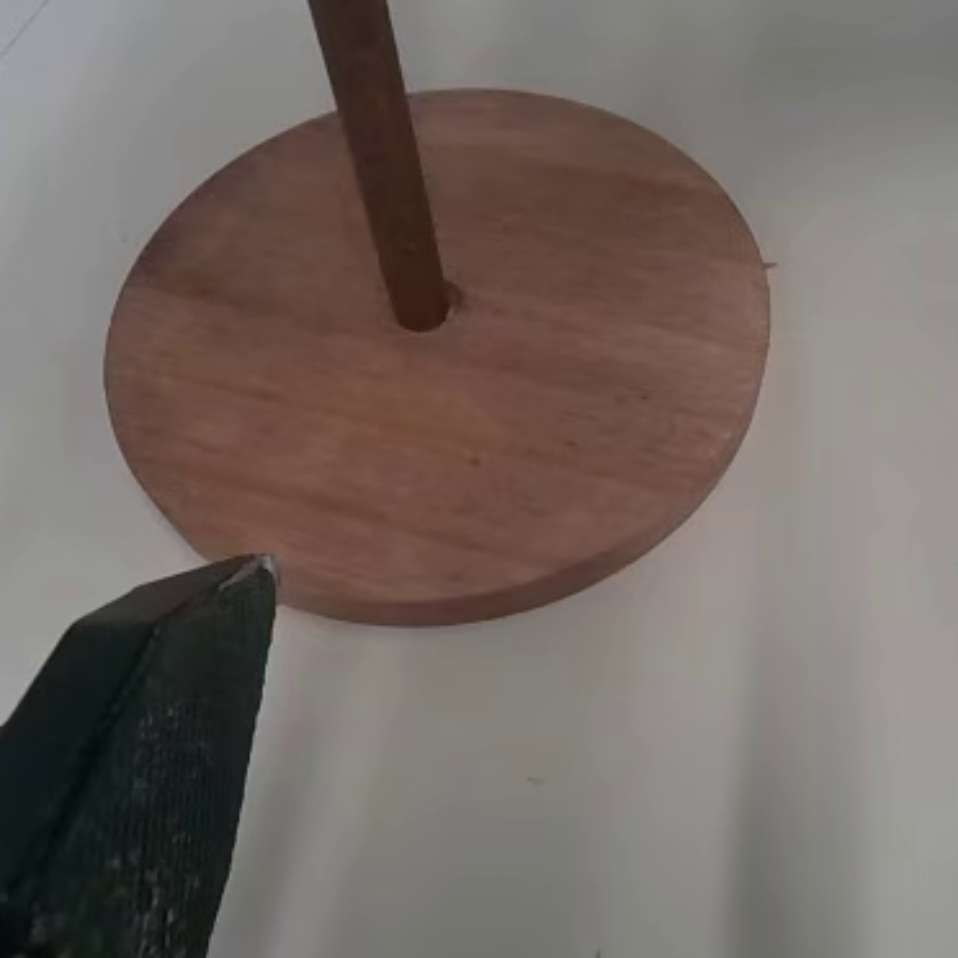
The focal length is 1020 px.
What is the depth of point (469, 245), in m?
0.226
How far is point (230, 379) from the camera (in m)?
0.211
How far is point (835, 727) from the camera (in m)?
0.172
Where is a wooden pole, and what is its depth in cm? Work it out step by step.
Location: (372, 91)
Opposite edges: (335, 105), (402, 87)
Apparent span = sqrt((402 - 335)^2 + (105 - 87)^2) = 69 px
Physical span ≈ 1.2 cm
Depth = focal length * physical span / apparent span = 1020 * 1.2 / 69 = 17.7 cm
